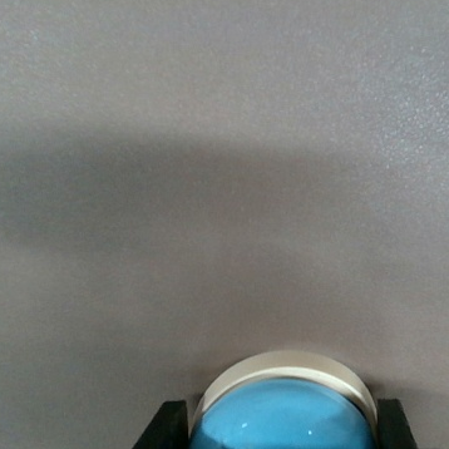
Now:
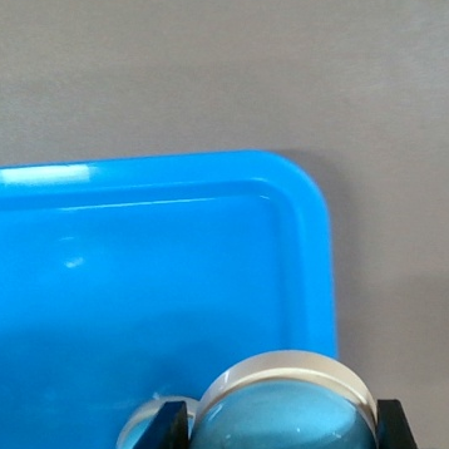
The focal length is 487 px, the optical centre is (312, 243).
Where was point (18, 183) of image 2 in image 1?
out of view
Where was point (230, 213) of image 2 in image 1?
out of view
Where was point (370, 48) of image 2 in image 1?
out of view
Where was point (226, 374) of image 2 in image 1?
moved
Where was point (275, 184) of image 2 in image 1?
out of view
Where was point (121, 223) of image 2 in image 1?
out of view
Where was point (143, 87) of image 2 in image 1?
out of view
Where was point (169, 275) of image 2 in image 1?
out of view
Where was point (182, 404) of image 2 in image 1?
on the gripper
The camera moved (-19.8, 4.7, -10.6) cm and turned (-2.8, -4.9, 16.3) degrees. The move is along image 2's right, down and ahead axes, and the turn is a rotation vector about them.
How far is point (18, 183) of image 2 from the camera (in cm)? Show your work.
Match in image 1: out of view, so can't triangulate
Depth by eye ≈ 22.1 cm
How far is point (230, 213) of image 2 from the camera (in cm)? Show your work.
Match in image 1: out of view, so can't triangulate
Depth by eye ≈ 25.7 cm
